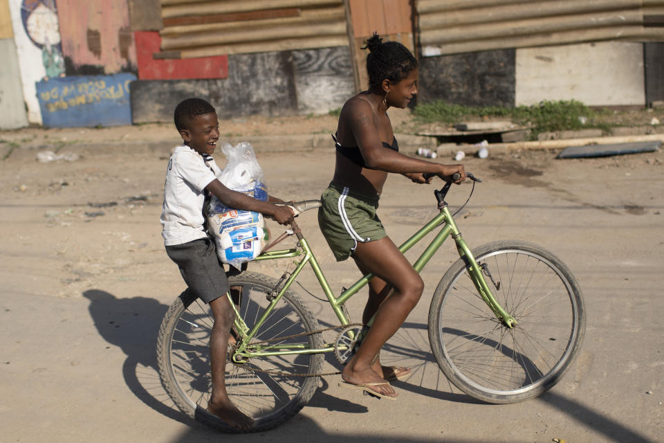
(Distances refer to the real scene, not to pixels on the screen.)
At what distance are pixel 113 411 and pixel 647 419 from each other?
2793 mm

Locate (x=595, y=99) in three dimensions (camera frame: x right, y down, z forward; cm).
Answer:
(466, -216, 1087)

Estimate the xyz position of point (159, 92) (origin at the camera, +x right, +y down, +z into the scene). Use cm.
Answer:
(-357, -267, 1268)

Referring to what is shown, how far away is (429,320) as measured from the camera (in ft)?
10.6

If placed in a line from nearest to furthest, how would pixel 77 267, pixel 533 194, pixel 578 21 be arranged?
pixel 77 267 < pixel 533 194 < pixel 578 21

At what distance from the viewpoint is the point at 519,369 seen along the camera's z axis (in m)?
3.58

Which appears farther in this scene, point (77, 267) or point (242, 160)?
point (77, 267)

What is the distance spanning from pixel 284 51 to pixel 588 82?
5702 millimetres

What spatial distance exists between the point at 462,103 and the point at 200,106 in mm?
9198

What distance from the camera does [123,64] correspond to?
12.7 meters

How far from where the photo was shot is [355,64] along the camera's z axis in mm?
11906

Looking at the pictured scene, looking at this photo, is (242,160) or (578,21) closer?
(242,160)

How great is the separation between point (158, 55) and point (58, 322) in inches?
356

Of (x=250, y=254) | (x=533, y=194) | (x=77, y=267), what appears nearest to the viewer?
(x=250, y=254)

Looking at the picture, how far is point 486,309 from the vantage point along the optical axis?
443 cm

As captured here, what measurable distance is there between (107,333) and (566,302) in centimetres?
325

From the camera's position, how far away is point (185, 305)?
10.4 ft

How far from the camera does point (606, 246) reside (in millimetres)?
5352

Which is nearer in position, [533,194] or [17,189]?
[533,194]

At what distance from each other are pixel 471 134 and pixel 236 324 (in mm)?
7601

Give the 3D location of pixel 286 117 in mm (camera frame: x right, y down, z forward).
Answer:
(-922, -2119, 12484)

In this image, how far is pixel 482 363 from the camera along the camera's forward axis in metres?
3.67

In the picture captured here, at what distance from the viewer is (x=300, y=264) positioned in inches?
123
